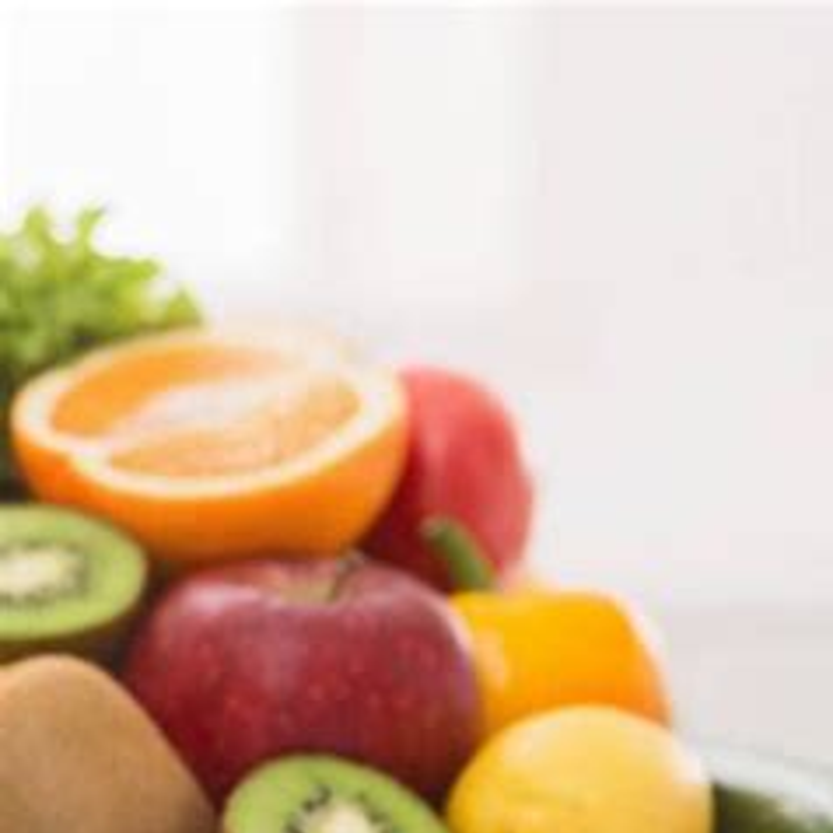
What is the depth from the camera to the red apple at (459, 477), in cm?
102.7
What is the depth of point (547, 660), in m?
0.99
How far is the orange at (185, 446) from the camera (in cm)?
98.8
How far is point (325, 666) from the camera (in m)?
0.93
